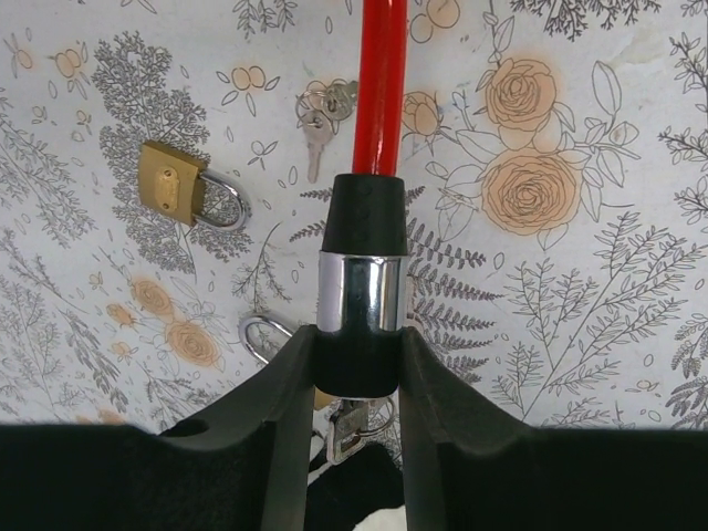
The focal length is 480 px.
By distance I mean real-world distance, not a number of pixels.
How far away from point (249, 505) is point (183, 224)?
0.23 metres

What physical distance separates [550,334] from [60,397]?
0.41m

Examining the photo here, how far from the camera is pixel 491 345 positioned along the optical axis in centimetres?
25.0

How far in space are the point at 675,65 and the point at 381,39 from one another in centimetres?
10.8

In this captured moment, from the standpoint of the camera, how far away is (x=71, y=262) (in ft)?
1.04

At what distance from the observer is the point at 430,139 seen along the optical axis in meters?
0.20

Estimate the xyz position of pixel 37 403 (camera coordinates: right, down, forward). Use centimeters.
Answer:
(-29.3, 12.7, 44.2)

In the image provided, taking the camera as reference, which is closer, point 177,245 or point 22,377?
point 177,245

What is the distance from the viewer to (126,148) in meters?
0.25

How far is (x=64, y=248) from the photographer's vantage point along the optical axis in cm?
31.0

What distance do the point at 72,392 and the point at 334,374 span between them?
378 millimetres

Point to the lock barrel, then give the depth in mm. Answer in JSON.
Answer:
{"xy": [362, 277], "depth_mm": 126}

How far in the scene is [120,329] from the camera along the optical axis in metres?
0.34

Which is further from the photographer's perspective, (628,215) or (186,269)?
(186,269)

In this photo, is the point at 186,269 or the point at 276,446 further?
the point at 186,269

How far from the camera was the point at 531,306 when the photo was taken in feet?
0.75

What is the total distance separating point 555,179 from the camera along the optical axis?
0.636 feet

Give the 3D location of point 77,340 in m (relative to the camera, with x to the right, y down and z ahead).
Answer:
(-0.210, 0.057, 0.365)
